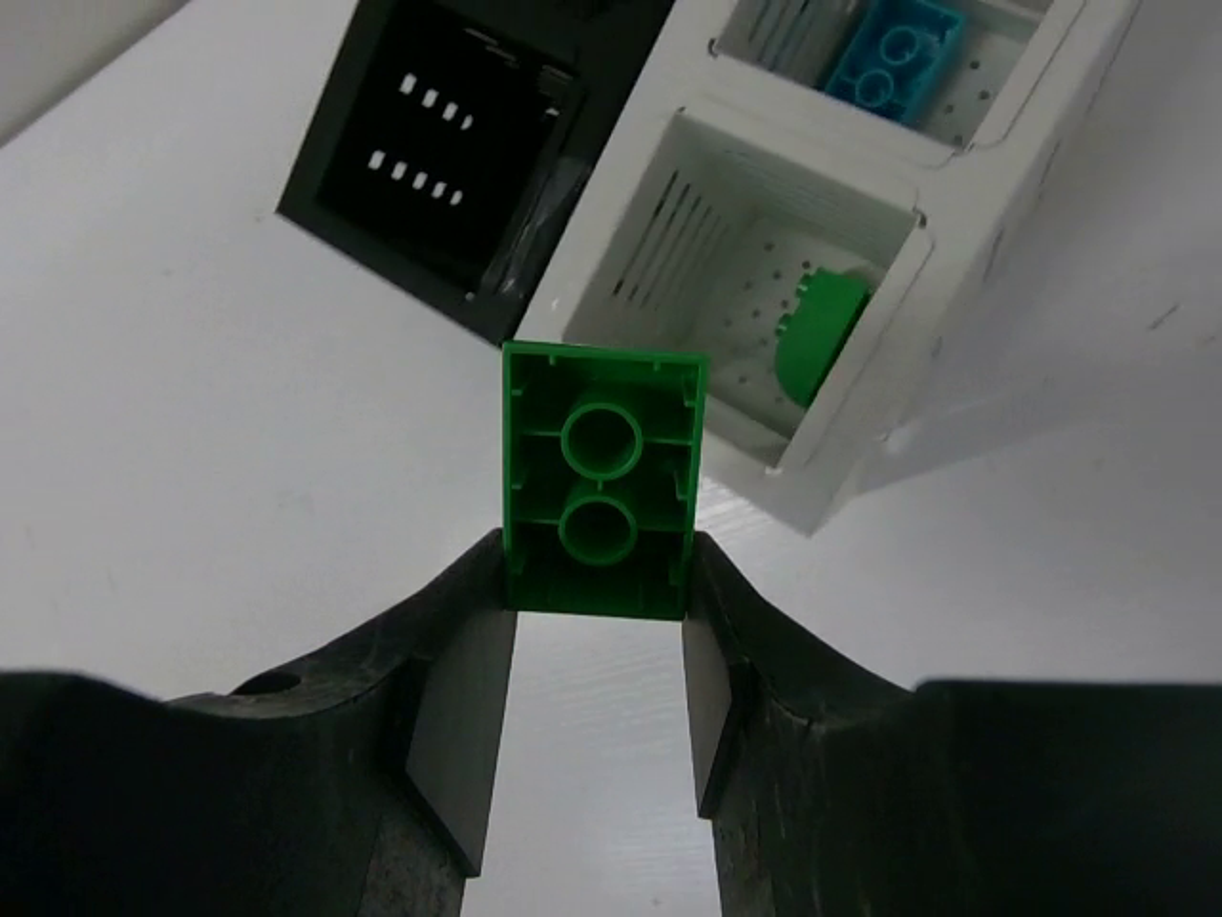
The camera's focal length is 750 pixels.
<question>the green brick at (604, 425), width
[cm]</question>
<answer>3.0</answer>
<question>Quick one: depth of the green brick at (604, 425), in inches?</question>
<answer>4.9</answer>
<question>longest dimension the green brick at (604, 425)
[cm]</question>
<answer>4.6</answer>
